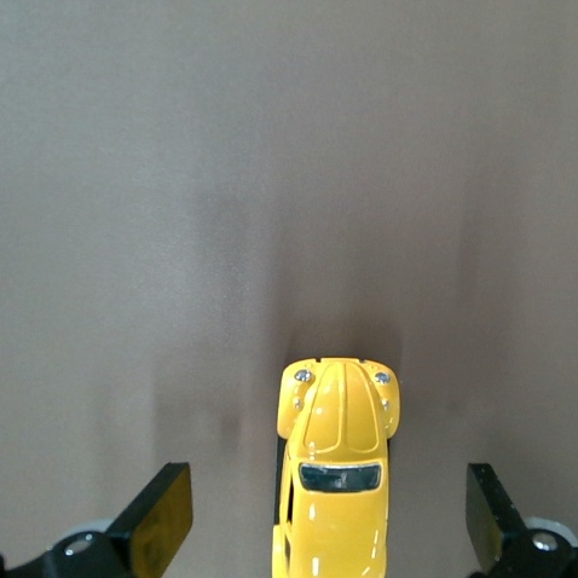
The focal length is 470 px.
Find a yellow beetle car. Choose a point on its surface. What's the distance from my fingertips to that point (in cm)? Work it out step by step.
Where the fingertips would meet: pixel (329, 472), depth ≈ 16.4 cm
Yellow beetle car: pixel (340, 404), depth ≈ 17.5 cm
Forward = object depth - fingertip depth = 17.5 - 16.4 = 1.1 cm
Right of the fingertips ≈ 0.3 cm
Down from the fingertips ≈ -2.2 cm
Distance = √(forward² + right² + down²) = √(1.1² + 0.3² + (-2.2)²) = 2.5 cm
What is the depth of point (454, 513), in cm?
21.3
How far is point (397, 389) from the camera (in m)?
0.186
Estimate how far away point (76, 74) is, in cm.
17.4
